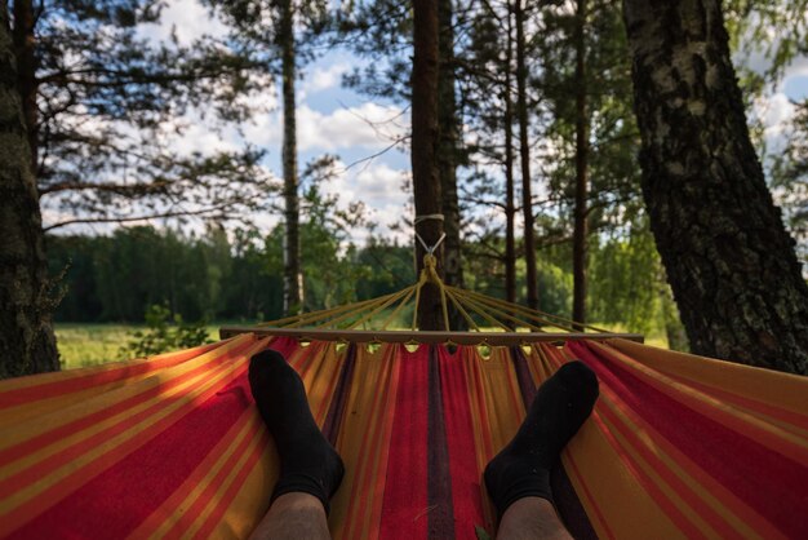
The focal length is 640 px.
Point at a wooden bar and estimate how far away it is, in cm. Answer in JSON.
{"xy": [425, 337], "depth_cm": 151.0}
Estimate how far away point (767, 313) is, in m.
1.50
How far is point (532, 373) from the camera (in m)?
1.48
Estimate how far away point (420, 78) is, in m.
2.05
